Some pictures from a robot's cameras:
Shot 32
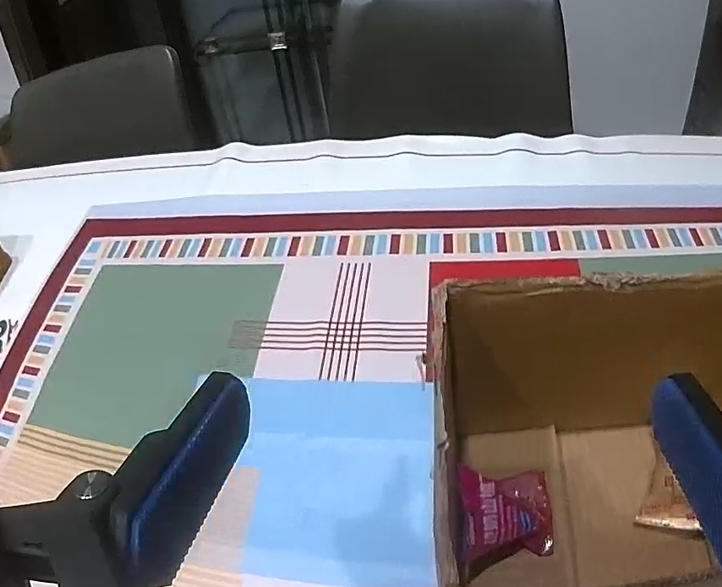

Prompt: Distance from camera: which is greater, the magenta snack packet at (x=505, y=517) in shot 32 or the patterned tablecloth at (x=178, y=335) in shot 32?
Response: the patterned tablecloth

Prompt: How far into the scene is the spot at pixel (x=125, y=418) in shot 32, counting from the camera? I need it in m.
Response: about 0.393 meters

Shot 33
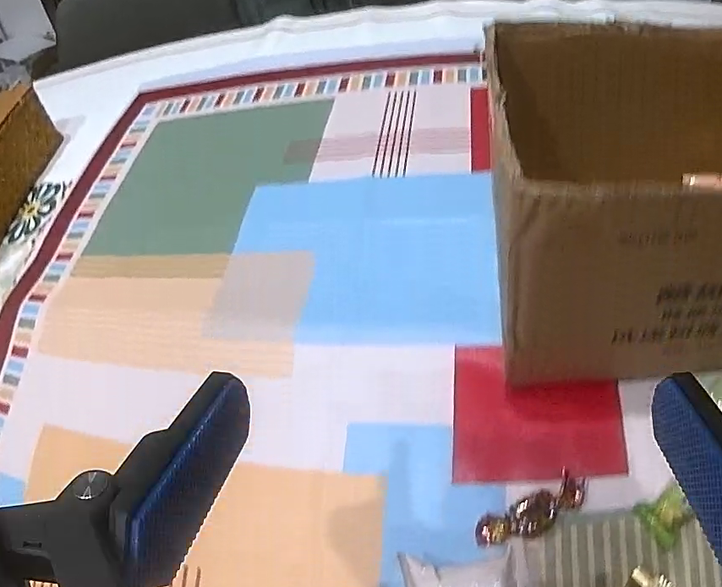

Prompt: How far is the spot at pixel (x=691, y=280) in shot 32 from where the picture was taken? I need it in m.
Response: about 0.222 meters

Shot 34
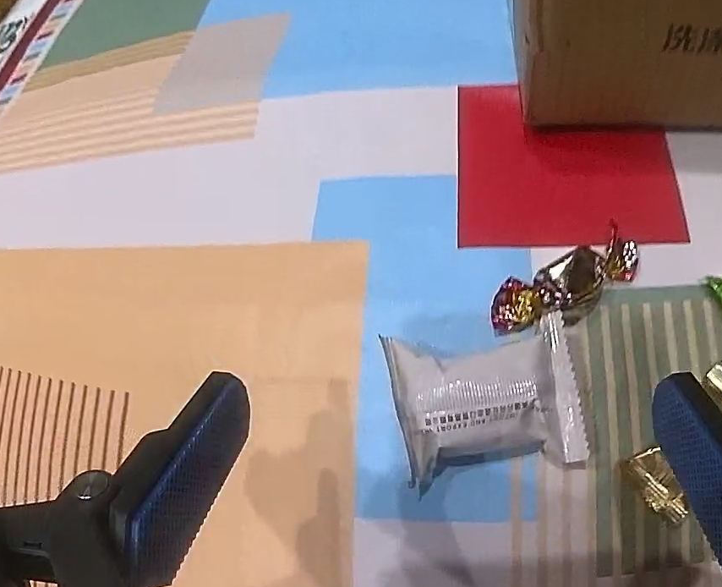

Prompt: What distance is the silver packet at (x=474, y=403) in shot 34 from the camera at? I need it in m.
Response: about 0.155 meters

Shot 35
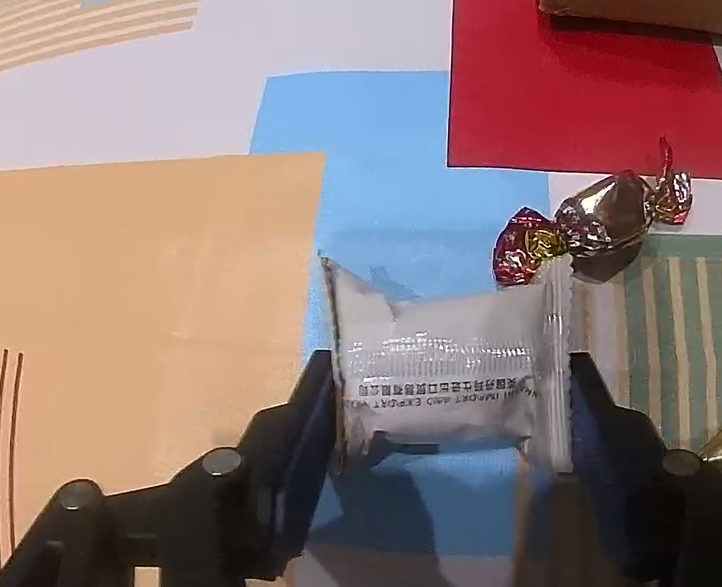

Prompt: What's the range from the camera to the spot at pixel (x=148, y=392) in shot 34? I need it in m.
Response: about 0.211 meters

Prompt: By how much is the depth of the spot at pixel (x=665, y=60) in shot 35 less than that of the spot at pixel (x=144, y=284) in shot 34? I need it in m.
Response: 0.093 meters

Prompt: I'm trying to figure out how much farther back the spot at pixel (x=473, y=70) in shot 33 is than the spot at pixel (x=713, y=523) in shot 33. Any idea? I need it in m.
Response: about 0.410 meters

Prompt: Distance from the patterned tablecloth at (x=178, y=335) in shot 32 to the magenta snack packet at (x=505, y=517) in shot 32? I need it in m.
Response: about 0.314 meters

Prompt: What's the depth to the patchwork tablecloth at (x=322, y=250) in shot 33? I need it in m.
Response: about 0.380 meters

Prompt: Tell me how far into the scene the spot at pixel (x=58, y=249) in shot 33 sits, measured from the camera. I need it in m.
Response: about 0.459 meters

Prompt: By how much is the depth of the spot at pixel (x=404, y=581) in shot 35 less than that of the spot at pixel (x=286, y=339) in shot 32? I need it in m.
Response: 0.311 meters

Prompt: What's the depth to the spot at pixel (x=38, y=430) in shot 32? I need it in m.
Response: about 0.392 meters

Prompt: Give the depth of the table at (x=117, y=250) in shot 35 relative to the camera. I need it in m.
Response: about 0.155 meters

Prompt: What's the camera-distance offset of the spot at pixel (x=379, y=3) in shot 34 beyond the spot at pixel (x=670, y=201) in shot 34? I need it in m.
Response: about 0.084 meters

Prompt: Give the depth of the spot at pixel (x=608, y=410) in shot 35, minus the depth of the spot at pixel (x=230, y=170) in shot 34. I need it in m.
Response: -0.154 meters

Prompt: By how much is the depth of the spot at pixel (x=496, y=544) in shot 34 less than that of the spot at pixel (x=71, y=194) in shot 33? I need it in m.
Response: 0.352 meters

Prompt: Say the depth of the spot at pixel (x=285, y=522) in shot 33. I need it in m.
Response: about 0.273 meters

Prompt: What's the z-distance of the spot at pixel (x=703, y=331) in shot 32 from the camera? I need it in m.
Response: about 0.244 meters

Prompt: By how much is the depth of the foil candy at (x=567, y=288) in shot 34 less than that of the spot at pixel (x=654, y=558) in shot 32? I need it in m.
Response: 0.086 meters

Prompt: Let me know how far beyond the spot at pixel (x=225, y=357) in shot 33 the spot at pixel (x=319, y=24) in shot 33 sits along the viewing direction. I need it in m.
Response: about 0.267 meters

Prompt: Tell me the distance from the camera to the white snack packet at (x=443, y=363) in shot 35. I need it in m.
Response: about 0.103 meters

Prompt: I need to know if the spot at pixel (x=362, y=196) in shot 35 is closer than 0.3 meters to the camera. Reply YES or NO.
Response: YES

